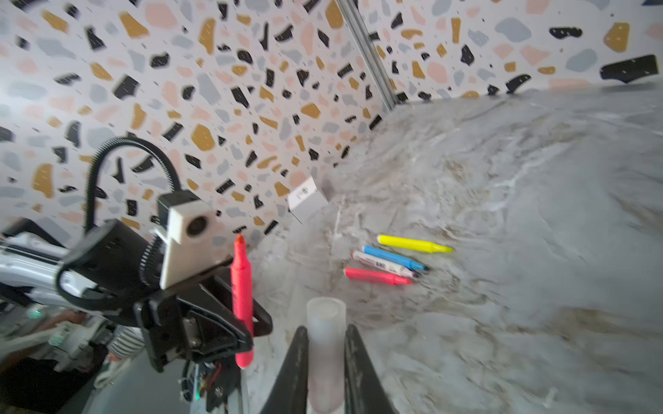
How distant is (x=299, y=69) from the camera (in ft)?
2.235

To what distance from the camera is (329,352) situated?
8.2 centimetres

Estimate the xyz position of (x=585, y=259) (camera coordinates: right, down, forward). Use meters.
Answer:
(0.267, 0.052, 0.239)

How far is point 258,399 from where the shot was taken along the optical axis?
0.358m

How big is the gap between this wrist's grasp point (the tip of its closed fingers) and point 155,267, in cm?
22.2

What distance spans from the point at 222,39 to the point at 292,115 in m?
0.245

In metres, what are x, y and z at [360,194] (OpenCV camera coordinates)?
(0.081, -0.026, 0.553)

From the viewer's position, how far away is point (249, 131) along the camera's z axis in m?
0.678

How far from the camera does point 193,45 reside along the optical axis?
57.8 centimetres

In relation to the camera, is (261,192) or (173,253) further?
(261,192)

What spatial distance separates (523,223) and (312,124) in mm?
595

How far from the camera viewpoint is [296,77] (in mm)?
685

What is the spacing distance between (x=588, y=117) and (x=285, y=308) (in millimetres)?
566

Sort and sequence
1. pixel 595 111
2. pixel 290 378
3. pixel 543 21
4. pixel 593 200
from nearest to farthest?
pixel 290 378, pixel 593 200, pixel 595 111, pixel 543 21

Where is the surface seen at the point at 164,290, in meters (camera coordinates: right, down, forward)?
(-0.151, 0.074, 0.217)

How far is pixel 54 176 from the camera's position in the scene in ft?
1.779

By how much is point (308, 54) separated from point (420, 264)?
627 millimetres

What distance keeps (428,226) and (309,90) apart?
1.752 ft

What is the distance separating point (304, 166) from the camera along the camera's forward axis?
2.522 feet

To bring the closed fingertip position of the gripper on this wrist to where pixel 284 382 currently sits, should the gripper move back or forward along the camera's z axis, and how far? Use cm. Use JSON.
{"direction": "back", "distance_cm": 2.9}

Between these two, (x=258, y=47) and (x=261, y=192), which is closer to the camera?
(x=258, y=47)

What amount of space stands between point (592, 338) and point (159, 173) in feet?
2.692

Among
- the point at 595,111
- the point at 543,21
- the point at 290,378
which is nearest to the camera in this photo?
the point at 290,378

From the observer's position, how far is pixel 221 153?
0.666 meters

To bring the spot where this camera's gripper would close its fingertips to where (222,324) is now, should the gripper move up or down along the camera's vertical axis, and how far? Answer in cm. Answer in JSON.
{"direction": "down", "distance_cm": 4.1}

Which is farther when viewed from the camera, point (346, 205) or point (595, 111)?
point (346, 205)

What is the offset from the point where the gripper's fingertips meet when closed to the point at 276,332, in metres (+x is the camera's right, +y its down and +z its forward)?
(-0.093, 0.166, 0.331)
